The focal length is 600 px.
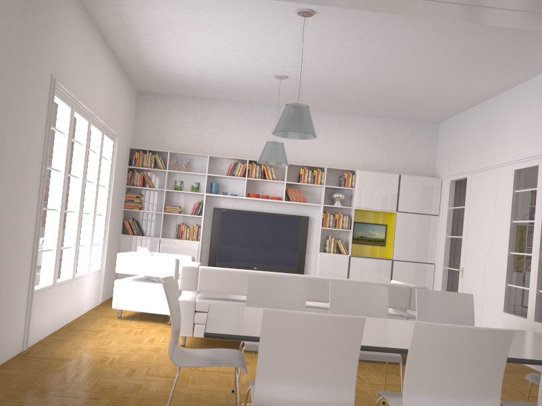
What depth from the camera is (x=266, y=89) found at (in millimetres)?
9388

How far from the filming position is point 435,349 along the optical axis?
278 centimetres

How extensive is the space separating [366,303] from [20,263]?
2926 millimetres

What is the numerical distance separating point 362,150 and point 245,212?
2.36 meters

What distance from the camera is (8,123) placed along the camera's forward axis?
4.50m

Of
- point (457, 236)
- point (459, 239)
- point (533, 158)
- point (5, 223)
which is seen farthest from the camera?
point (459, 239)

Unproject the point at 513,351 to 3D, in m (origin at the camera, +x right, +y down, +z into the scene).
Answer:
(1.39, 0.85, 3.45)

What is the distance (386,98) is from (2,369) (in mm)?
6708

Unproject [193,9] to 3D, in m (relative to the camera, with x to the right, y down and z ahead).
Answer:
(-0.80, -2.01, 6.20)

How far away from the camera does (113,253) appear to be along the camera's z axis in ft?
30.9

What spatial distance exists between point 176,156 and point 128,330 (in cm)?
414

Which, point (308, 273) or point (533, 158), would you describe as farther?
point (308, 273)

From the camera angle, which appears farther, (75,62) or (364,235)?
(364,235)

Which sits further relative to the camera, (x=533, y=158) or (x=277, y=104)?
(x=277, y=104)

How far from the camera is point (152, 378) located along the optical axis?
485 centimetres

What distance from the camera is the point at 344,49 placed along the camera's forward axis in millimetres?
7093

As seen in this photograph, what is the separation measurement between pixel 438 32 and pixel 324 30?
1.19 metres

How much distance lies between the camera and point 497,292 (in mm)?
7939

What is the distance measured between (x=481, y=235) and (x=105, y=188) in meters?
5.42

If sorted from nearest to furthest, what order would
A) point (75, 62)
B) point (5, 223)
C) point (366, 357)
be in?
1. point (366, 357)
2. point (5, 223)
3. point (75, 62)

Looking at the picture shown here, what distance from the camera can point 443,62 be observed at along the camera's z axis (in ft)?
23.8

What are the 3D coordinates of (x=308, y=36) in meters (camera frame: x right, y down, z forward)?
(0.42, -1.87, 6.75)

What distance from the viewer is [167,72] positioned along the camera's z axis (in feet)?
29.1
